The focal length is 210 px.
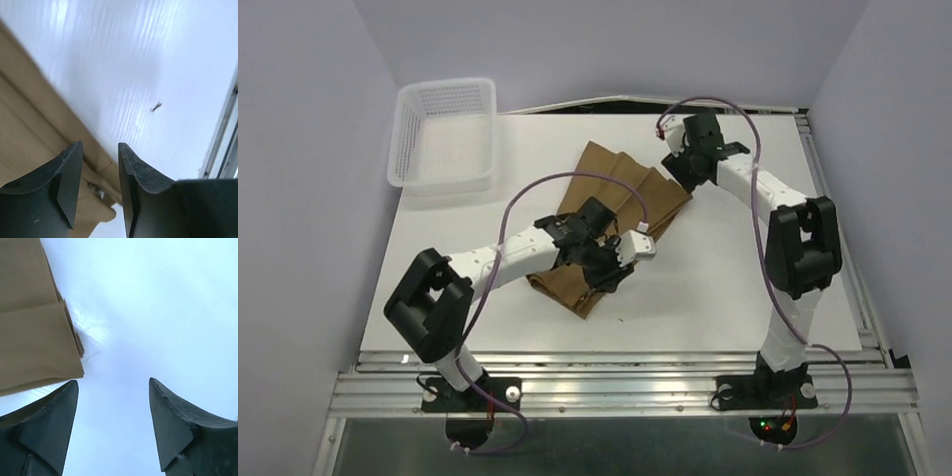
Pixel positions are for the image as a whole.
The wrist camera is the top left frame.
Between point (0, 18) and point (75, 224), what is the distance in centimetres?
17.1

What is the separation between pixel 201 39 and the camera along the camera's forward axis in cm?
19.8

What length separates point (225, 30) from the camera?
0.657ft

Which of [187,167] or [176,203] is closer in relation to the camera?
[176,203]

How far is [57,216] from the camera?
54mm

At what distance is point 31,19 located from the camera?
16.9cm

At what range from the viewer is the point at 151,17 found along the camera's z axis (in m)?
0.185

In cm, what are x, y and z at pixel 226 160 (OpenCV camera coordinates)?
(12.4, 4.8, 24.0)

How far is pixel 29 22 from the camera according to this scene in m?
0.169

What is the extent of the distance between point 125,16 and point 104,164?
0.141 metres

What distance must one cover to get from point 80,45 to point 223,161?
20.0cm

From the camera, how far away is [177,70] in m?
0.202

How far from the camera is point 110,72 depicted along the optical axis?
0.191m

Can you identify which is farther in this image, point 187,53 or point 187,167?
point 187,167

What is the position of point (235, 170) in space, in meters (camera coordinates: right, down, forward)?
(0.137, 0.060, 0.245)

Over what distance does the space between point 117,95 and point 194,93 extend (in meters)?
0.079

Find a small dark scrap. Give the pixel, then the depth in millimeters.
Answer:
(156, 106), 208 millimeters
